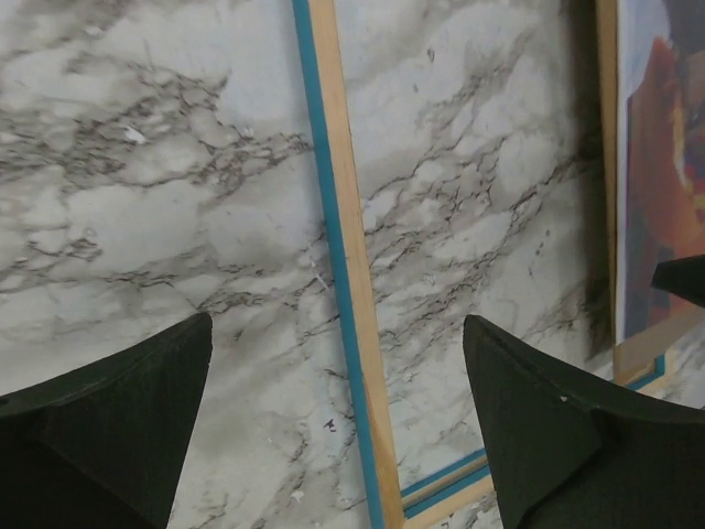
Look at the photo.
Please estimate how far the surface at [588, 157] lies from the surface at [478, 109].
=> 125 mm
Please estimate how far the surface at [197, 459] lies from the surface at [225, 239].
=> 121 mm
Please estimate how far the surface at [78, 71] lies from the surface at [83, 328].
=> 118 mm
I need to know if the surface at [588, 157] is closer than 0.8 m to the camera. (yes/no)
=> Yes
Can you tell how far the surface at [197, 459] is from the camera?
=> 234 mm
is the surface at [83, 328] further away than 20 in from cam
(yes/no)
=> No
